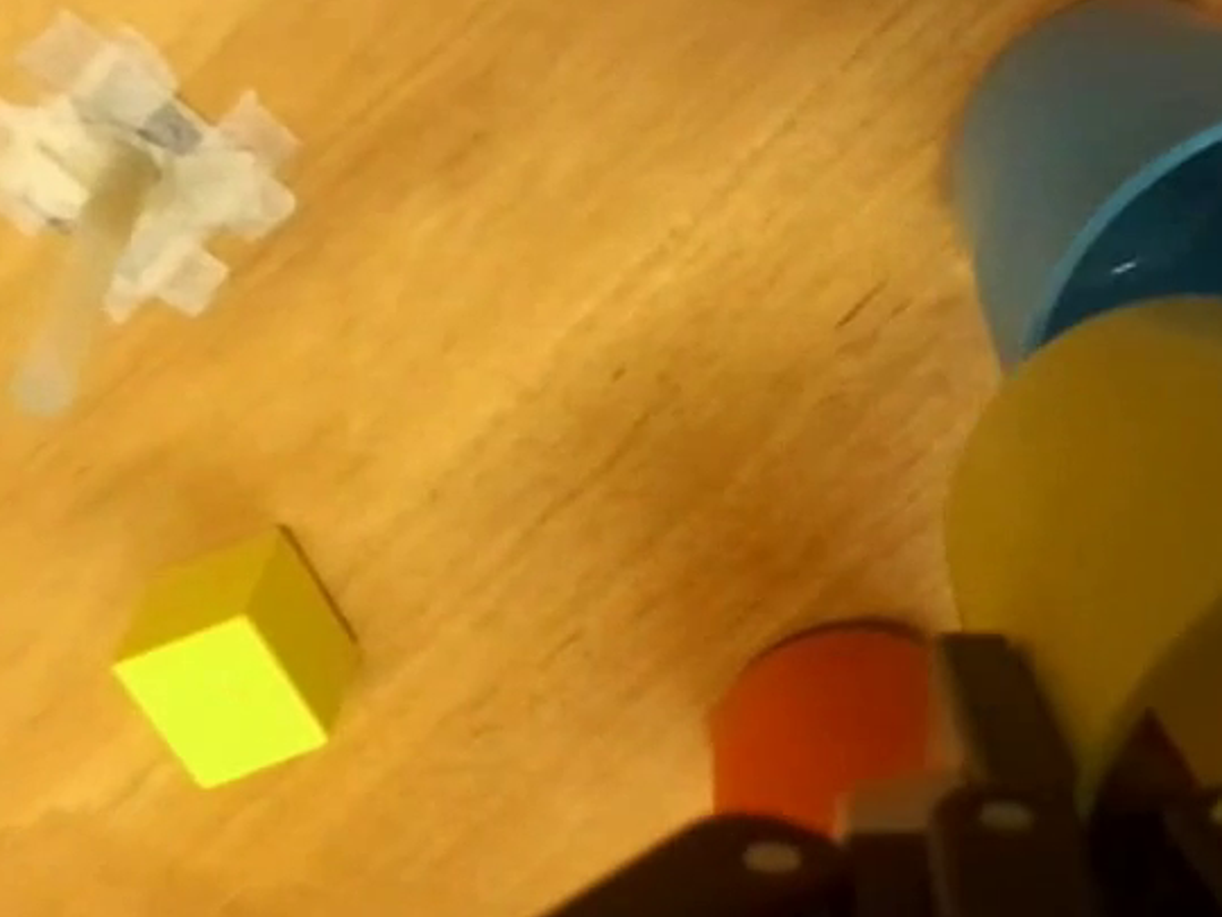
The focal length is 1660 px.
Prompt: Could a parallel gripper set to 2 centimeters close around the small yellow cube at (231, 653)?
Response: no

